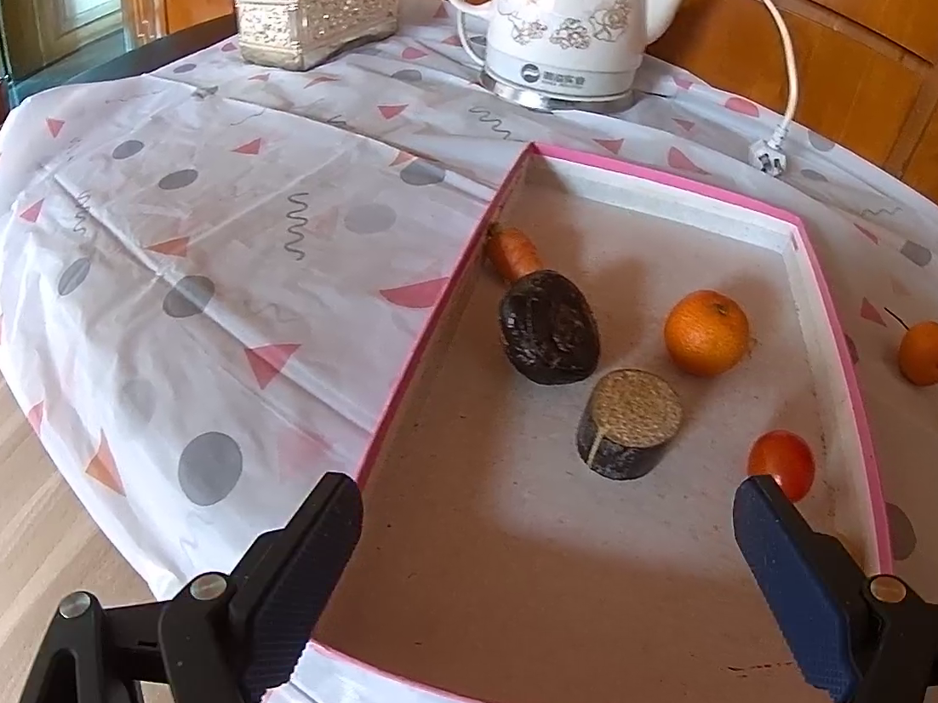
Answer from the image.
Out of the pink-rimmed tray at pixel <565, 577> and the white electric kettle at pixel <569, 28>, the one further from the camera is the white electric kettle.
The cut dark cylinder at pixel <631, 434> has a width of three centimetres.
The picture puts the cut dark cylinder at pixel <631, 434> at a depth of eighteen centimetres.
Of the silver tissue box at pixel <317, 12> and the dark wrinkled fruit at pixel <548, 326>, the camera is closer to the dark wrinkled fruit.
